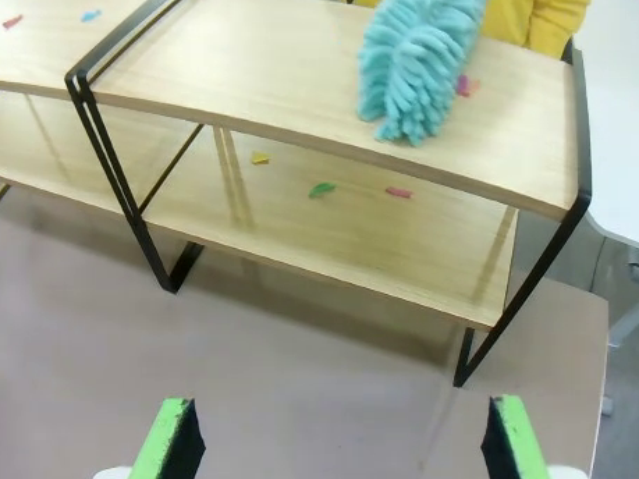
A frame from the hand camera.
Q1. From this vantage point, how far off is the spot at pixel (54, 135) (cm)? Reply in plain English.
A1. The spot at pixel (54, 135) is at a depth of 62.8 cm.

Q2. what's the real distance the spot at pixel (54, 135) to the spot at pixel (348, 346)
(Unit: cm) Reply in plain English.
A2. A string stretched from the spot at pixel (54, 135) to the spot at pixel (348, 346) would measure 49.5 cm.

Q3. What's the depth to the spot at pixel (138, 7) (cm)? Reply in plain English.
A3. The camera sees the spot at pixel (138, 7) at a depth of 44.5 cm.

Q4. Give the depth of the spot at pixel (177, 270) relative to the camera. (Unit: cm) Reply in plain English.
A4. The depth of the spot at pixel (177, 270) is 68.4 cm.

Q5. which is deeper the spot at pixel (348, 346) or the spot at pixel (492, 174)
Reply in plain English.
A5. Between the spot at pixel (348, 346) and the spot at pixel (492, 174), the object deeper in the scene is the spot at pixel (348, 346).

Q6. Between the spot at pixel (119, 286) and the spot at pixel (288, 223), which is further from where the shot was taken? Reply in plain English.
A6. In this photo, of the spot at pixel (288, 223) and the spot at pixel (119, 286), the more distant one is the spot at pixel (119, 286).

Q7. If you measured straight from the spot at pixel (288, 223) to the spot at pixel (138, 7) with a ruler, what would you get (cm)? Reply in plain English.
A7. Between the spot at pixel (288, 223) and the spot at pixel (138, 7), the distance is 27.6 cm.

